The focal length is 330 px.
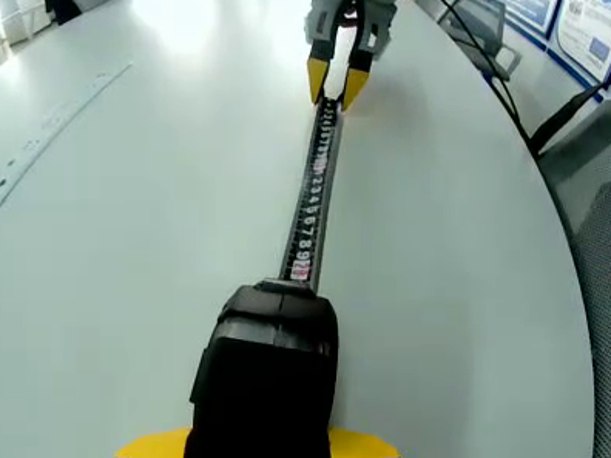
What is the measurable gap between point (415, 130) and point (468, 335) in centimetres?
22.3

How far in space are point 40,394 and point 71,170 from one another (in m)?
0.21

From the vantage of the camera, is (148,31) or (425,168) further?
(148,31)

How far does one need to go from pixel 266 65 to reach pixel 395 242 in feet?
0.99

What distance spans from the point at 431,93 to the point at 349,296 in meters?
0.34

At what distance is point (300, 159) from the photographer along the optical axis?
27.2 centimetres

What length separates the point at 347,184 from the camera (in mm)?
259

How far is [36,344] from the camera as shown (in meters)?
0.15

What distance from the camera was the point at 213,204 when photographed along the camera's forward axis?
23.2 cm

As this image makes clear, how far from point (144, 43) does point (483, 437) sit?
67.4 cm

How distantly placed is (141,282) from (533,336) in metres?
0.28

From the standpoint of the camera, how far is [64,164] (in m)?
0.25

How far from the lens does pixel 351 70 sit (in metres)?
0.30

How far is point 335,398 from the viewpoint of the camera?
0.16 metres

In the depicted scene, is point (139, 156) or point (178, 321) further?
point (139, 156)

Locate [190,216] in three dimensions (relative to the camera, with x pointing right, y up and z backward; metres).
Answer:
(-0.082, 0.010, -0.223)

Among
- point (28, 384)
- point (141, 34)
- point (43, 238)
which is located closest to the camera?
point (28, 384)

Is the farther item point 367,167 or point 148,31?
point 148,31

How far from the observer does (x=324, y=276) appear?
204 millimetres

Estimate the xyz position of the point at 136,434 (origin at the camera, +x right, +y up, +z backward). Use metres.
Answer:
(-0.089, -0.108, -0.130)

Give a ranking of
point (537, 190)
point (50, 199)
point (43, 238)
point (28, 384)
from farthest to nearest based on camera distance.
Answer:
point (537, 190) > point (50, 199) > point (43, 238) > point (28, 384)

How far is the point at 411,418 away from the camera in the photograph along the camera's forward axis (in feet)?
0.50

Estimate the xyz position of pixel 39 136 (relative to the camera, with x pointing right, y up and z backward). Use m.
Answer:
(-0.312, 0.127, -0.282)
